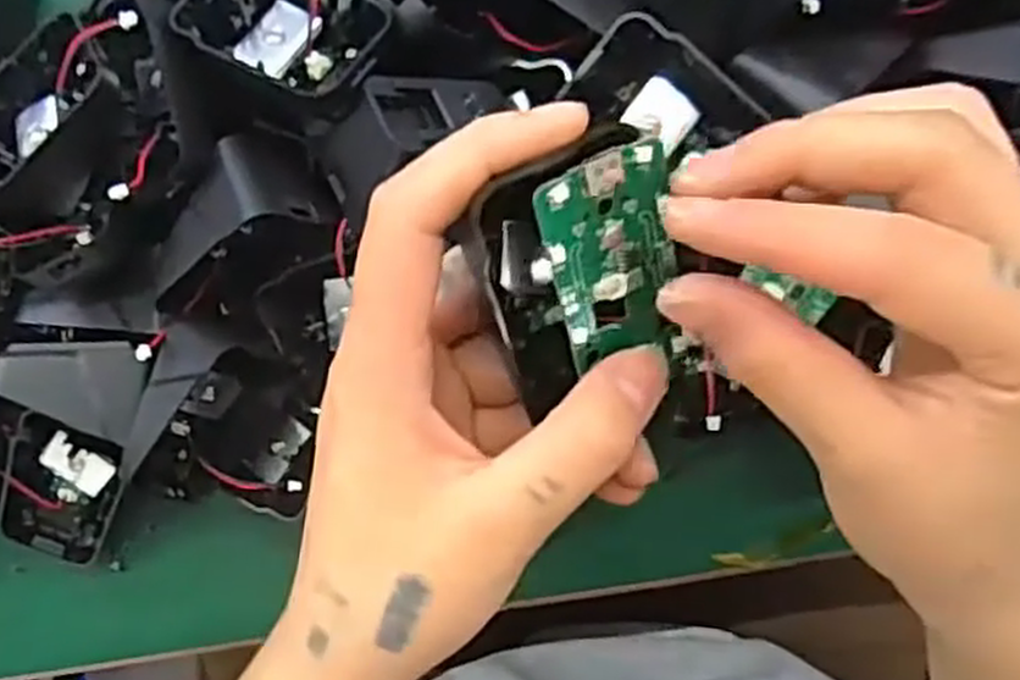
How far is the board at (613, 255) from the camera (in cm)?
22.4
